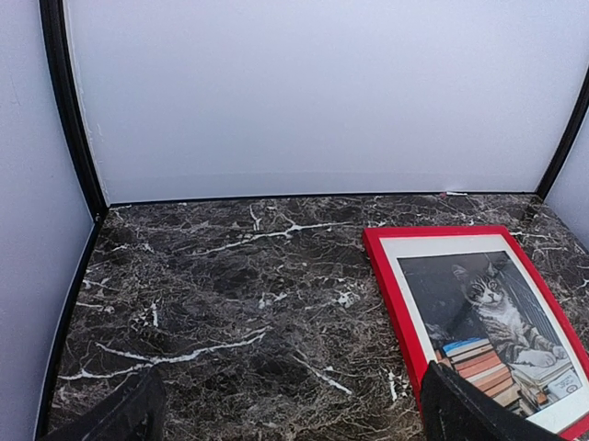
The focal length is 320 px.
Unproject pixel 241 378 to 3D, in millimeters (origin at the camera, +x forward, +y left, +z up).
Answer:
(337, 53, -185)

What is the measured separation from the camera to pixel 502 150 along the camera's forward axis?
2.147ft

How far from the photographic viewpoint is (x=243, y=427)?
0.952ft

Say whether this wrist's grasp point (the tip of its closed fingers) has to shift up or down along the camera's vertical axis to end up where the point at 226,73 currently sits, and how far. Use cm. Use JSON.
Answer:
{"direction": "up", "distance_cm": 29.6}

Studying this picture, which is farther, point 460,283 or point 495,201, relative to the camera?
point 495,201

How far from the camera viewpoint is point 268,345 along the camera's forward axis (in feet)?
1.227

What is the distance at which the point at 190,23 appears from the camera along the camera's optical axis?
0.406m

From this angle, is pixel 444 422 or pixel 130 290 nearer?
pixel 444 422

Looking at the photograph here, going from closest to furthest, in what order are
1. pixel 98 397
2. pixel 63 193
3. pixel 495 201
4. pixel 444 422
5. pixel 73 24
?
pixel 444 422 → pixel 98 397 → pixel 73 24 → pixel 63 193 → pixel 495 201

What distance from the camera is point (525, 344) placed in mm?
360

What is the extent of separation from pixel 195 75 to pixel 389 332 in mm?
488

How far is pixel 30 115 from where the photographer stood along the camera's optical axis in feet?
1.130

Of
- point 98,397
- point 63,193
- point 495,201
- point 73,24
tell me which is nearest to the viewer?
point 98,397

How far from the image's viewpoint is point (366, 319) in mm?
412

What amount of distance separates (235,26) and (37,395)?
0.609 m

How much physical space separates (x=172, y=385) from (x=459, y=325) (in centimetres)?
39.0

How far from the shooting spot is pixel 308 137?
0.568m

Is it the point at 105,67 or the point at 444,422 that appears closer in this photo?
the point at 444,422

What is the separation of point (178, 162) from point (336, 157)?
0.996 feet

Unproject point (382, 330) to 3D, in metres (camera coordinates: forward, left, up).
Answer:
(0.398, -0.130, -0.147)

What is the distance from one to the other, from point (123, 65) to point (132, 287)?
355 mm

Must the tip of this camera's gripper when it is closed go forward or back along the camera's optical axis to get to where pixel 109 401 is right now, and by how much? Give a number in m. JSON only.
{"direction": "back", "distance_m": 0.026}

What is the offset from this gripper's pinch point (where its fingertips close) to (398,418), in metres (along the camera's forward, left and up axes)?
(0.209, -0.127, -0.175)

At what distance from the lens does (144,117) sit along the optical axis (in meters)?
0.492

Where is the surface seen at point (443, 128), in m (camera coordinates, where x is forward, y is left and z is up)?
(0.593, -0.332, 0.198)

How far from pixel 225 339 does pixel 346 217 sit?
0.320 m

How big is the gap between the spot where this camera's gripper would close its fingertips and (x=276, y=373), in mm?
283
